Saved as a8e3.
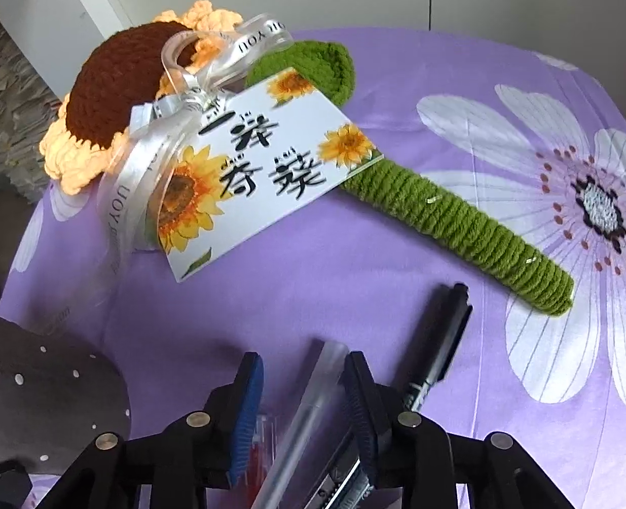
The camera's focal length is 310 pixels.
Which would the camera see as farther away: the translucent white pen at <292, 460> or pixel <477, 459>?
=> The translucent white pen at <292, 460>, I'd say.
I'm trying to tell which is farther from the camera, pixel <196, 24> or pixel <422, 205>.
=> The more distant is pixel <196, 24>.
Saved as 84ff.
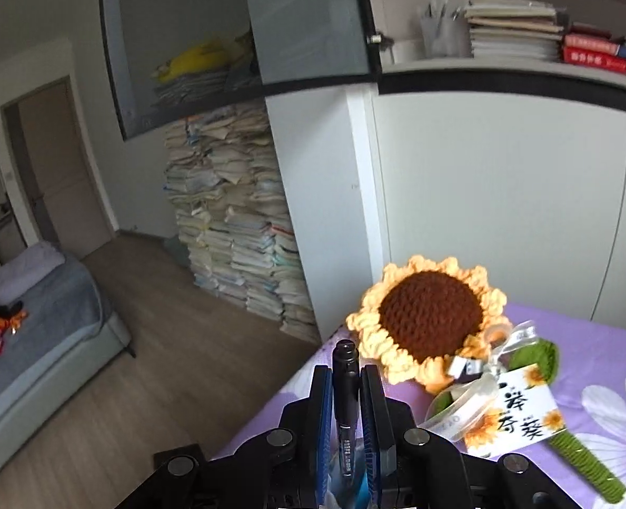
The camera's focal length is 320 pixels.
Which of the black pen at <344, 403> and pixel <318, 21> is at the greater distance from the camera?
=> Pixel <318, 21>, I'd say.
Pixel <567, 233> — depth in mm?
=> Close to 483 mm.
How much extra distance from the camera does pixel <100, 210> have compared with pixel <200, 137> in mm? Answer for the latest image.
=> Just about 2026 mm.
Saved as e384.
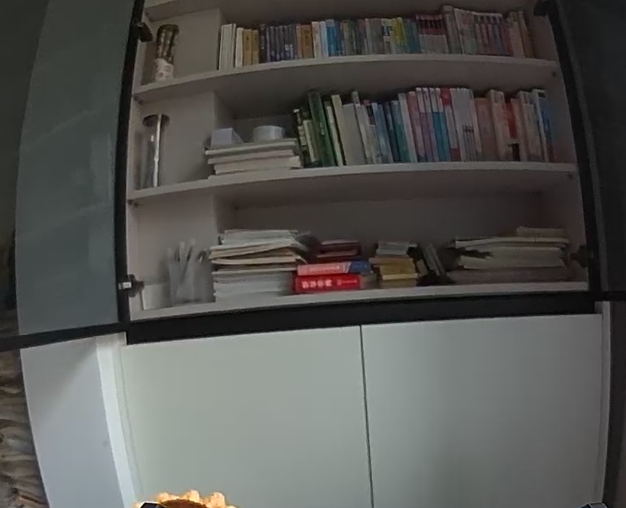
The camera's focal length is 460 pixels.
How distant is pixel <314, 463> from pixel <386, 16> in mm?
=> Roughly 1150 mm.
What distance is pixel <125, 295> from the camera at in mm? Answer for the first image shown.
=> 156 mm.
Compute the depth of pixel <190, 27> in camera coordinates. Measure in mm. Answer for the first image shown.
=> Roughly 197 mm.
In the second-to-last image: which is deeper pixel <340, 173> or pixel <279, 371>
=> I'd go with pixel <279, 371>.
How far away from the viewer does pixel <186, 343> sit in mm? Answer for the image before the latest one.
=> Approximately 1321 mm.
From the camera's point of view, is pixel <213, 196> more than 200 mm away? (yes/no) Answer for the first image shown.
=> no
